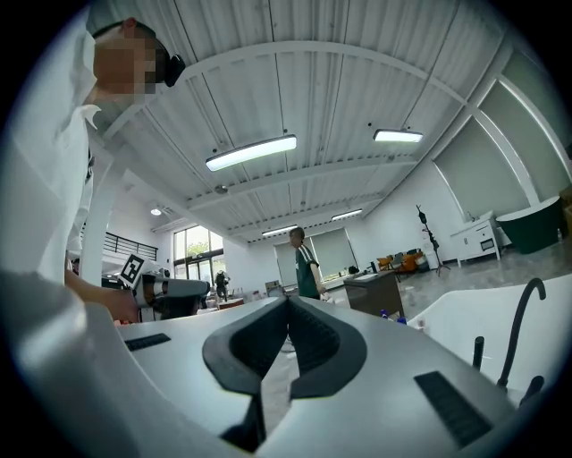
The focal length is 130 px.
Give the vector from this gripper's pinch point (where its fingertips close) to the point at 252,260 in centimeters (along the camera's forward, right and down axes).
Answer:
(557.8, -148.4, 131.2)

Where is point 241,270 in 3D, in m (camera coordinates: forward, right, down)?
(5.581, -1.962, 1.797)

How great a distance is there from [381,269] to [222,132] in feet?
20.445

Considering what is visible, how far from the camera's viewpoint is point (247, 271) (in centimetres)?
556.5

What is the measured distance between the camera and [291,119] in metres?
1.518

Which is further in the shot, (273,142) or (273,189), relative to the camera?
(273,189)

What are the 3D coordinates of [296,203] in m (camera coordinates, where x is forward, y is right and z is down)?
(3.745, 0.269, -0.731)

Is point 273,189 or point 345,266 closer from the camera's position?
point 273,189

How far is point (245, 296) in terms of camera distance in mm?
5050

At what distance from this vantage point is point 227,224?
393.9 centimetres

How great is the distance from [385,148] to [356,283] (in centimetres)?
277.3

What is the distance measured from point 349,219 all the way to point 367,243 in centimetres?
137.4

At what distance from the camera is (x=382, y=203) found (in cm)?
442.8

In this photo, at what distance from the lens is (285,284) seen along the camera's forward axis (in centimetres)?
539.8

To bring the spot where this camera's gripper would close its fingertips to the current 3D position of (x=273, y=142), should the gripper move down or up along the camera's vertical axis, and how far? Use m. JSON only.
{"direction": "up", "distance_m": 1.124}

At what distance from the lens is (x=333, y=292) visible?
16.576ft

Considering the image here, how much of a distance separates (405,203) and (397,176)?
2.985 ft

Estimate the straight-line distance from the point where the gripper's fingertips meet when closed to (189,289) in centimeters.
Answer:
20.1

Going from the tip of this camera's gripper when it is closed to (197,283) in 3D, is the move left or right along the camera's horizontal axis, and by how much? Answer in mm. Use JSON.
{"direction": "left", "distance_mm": 158}

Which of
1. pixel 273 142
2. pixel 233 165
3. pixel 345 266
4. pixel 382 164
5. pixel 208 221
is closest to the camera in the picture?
pixel 273 142

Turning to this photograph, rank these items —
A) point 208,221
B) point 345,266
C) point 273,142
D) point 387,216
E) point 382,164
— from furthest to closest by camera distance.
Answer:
1. point 345,266
2. point 387,216
3. point 208,221
4. point 382,164
5. point 273,142

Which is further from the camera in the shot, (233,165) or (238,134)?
(233,165)

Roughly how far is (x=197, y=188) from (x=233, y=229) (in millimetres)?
2179

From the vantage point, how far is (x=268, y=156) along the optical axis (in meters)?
2.044

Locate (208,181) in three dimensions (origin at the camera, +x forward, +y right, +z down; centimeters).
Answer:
(217.8, -142.0, -88.0)

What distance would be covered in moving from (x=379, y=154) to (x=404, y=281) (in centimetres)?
337.9

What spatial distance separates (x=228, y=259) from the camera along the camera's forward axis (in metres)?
5.727
